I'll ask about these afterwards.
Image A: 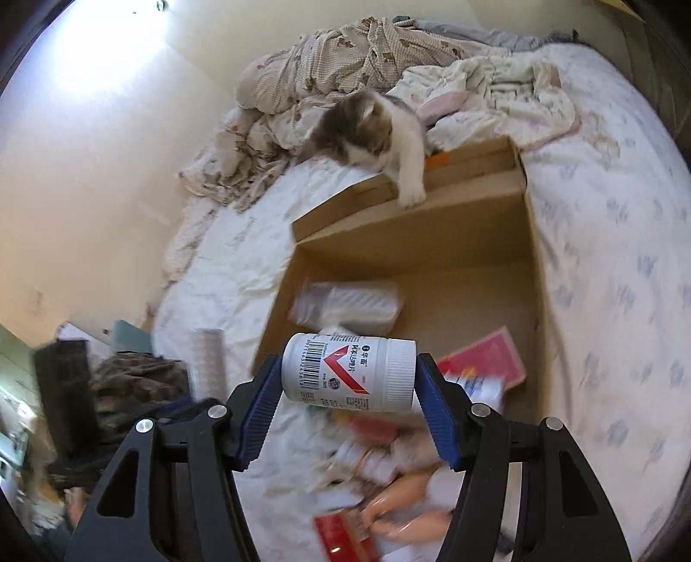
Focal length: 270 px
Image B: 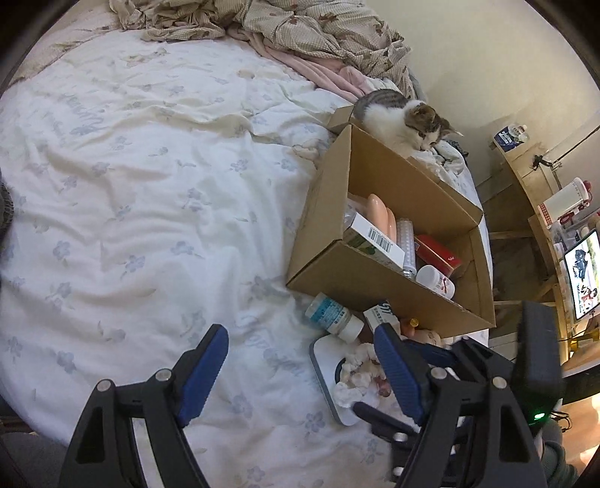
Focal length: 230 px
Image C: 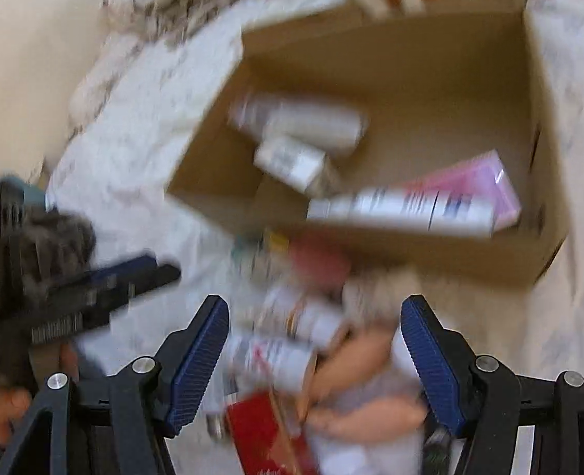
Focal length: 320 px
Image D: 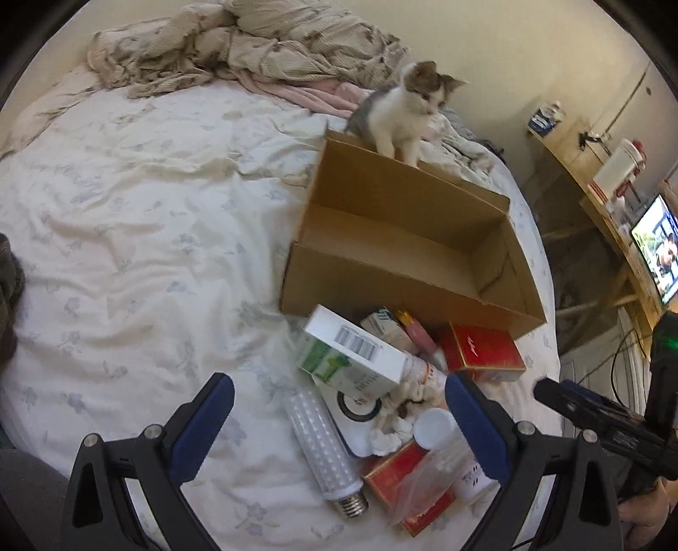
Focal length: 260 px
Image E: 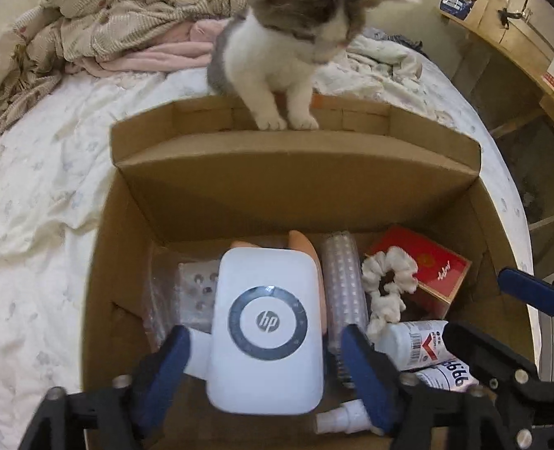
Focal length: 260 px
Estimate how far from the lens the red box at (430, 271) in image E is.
17.5 centimeters
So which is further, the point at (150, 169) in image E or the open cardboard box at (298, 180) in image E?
The open cardboard box at (298, 180) in image E
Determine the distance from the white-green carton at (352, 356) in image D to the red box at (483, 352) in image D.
13.7 centimeters
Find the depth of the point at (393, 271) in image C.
20.0 centimeters
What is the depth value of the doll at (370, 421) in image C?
17.2 centimeters
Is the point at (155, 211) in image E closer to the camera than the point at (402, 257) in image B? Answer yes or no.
Yes
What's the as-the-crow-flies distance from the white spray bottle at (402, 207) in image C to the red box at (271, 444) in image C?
18.1 centimeters
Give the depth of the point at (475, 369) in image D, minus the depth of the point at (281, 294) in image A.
-11.0 centimeters
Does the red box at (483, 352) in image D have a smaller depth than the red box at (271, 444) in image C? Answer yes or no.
No
